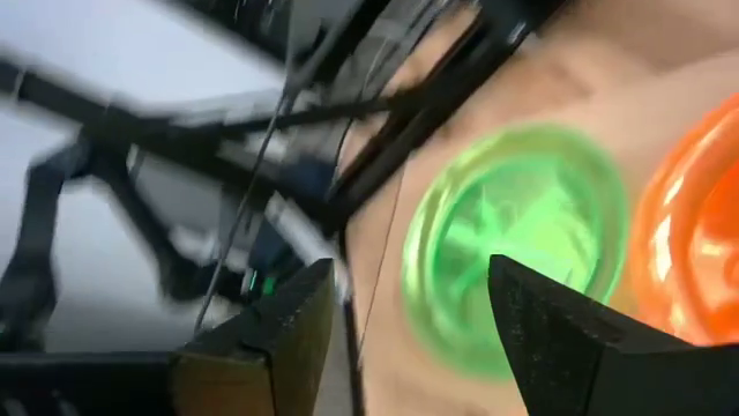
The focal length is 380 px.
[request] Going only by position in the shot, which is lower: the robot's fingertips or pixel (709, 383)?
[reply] pixel (709, 383)
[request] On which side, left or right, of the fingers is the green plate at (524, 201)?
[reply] right
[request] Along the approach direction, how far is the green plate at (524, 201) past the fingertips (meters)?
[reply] 0.128
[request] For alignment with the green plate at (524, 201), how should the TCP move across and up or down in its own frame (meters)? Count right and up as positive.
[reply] (0.083, -0.023)
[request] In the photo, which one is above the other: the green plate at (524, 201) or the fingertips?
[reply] the green plate at (524, 201)
